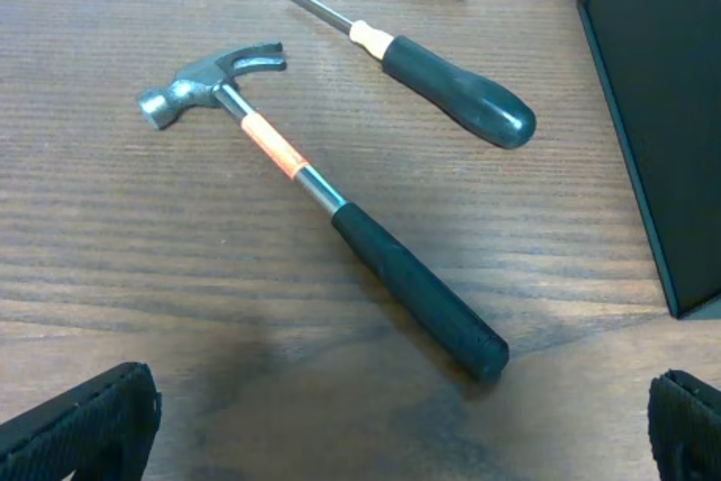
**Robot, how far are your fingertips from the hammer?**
174 mm

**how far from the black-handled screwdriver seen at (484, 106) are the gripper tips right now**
150 mm

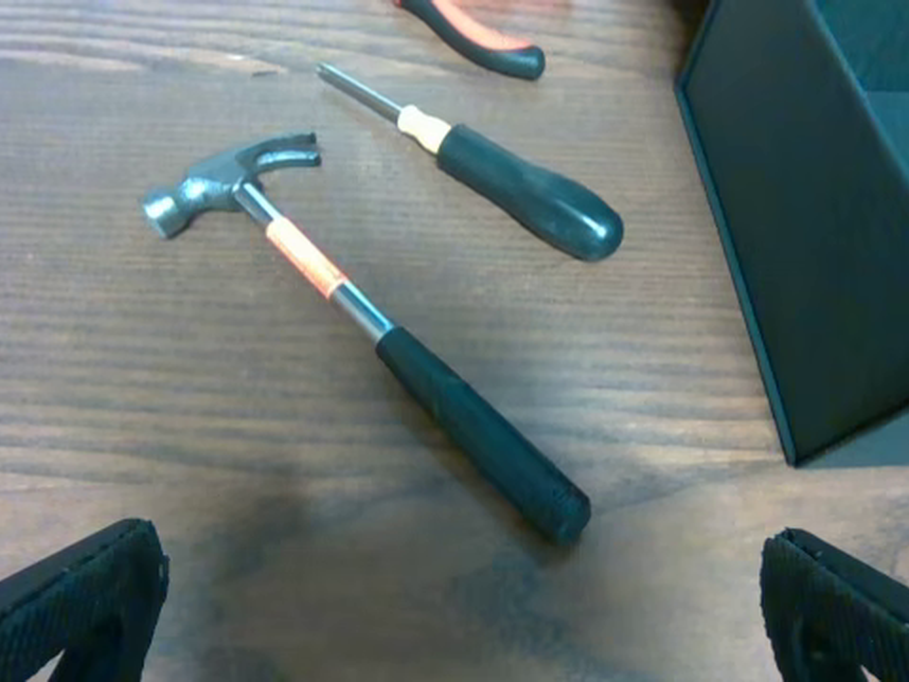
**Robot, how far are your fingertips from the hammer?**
173 mm

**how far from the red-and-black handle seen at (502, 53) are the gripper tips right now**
233 mm

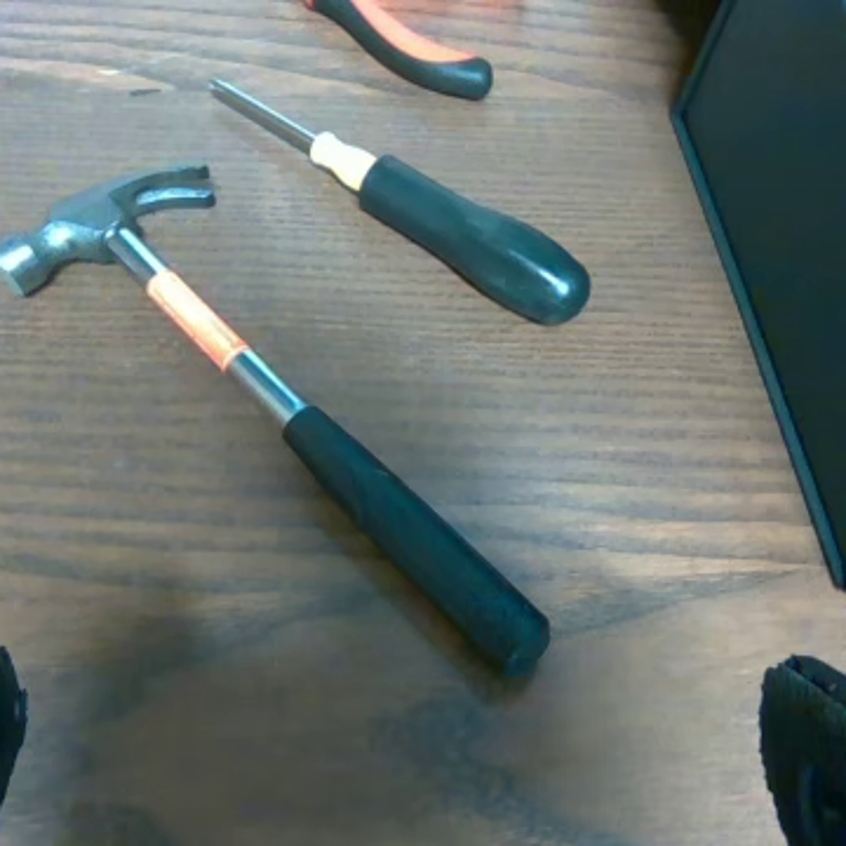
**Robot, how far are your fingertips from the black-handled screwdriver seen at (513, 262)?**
150 mm

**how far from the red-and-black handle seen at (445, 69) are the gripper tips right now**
233 mm

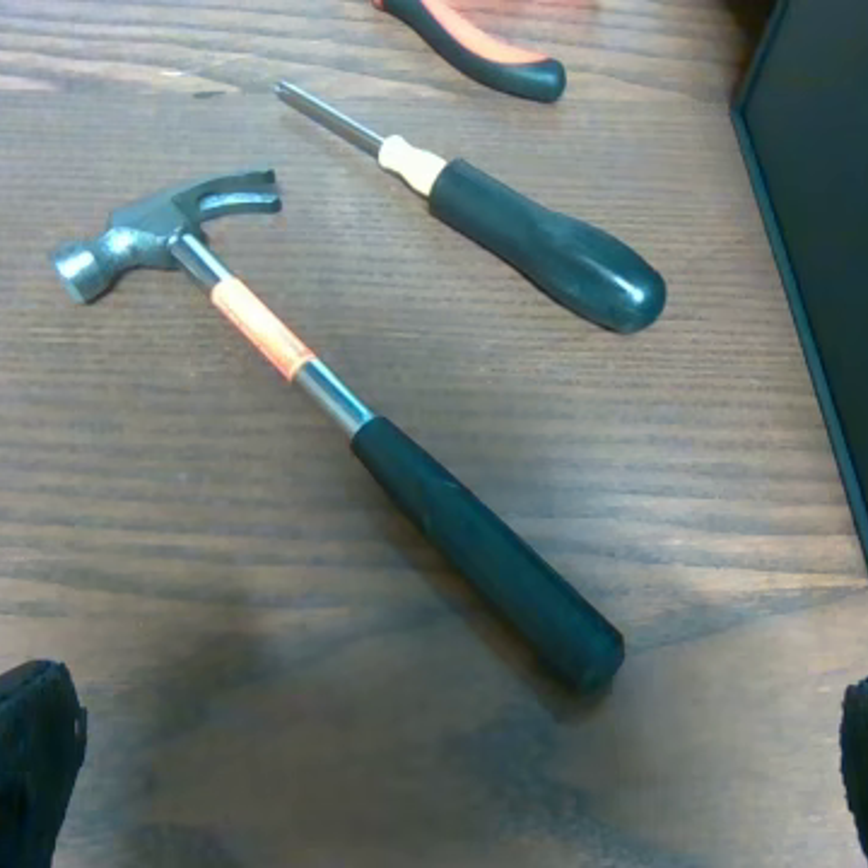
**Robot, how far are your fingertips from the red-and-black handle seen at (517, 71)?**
232 mm

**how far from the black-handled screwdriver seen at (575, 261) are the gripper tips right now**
151 mm

